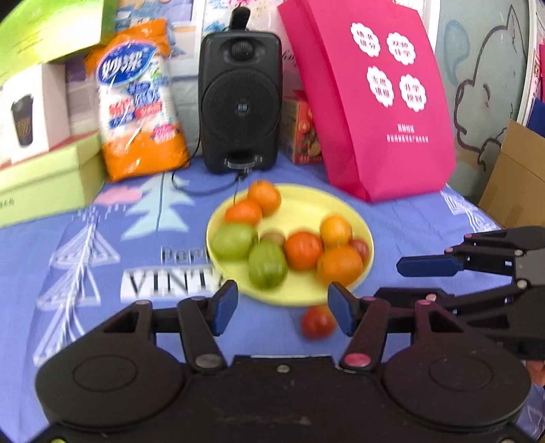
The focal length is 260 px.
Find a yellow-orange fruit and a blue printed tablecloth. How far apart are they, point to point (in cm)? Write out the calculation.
Yellow-orange fruit: pixel (335, 231), depth ≈ 24.2 cm
Blue printed tablecloth: pixel (102, 306), depth ≈ 18.2 cm
Gap across the image ≈ 22.9 cm
Depth gap = 24.2 - 18.2 = 6.0 cm
Straight-line distance = √(gap across the image² + depth gap²) = √(22.9² + 6.0²) = 23.7 cm
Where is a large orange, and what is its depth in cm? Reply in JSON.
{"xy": [339, 265], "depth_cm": 22.2}
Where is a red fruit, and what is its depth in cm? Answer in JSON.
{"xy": [317, 322], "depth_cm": 18.6}
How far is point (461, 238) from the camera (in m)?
0.32
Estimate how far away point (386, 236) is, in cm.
30.9
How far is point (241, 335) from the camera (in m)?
0.19
